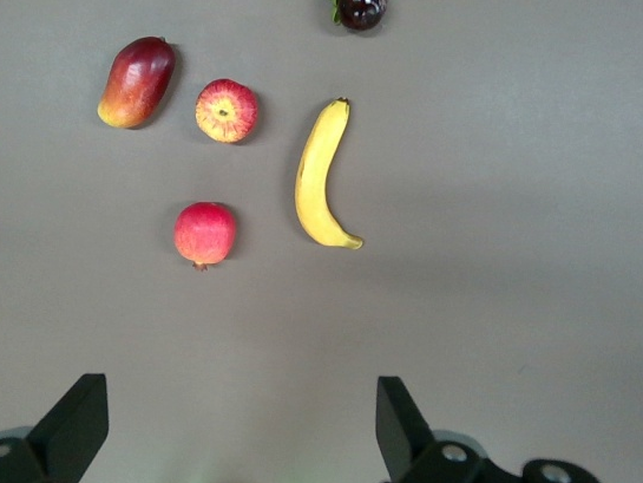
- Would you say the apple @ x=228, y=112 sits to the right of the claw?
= No
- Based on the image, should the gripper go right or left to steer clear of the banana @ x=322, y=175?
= left
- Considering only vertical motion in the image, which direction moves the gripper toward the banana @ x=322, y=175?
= up
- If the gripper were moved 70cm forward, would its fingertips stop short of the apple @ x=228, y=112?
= No
